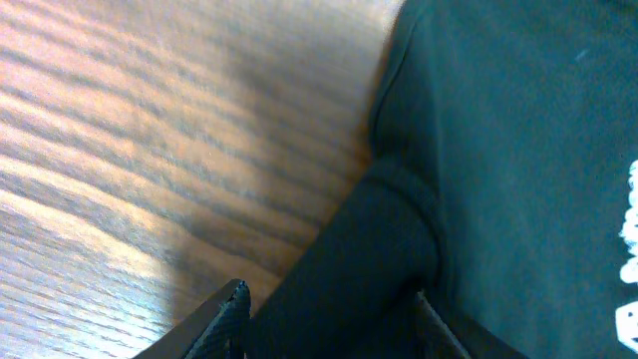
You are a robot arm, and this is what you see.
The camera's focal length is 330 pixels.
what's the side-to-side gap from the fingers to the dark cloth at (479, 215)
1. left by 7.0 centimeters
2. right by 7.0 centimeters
2

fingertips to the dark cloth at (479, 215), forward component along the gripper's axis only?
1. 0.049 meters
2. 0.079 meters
1

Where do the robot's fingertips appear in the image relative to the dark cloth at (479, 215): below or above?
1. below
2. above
1

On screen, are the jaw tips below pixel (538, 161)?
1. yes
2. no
1

